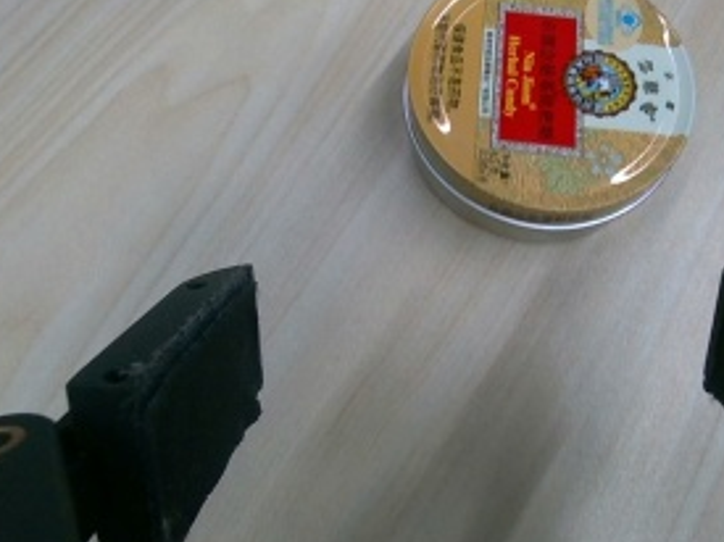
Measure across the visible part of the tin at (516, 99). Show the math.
Real span ≈ 6.9 cm
Edge pixels: (404, 99), (693, 99)
Span in the image = 693 − 404 = 289 px
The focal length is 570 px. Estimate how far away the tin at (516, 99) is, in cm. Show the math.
Depth = focal length × real span / span in the image = 570 × 6.9 / 289 = 13.6 cm
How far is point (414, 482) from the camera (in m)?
0.13
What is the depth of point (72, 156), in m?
0.15
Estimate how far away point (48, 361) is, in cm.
13.6
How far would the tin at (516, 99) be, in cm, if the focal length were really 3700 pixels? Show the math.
Depth = focal length × real span / span in the image = 3700 × 6.9 / 289 = 88.3 cm
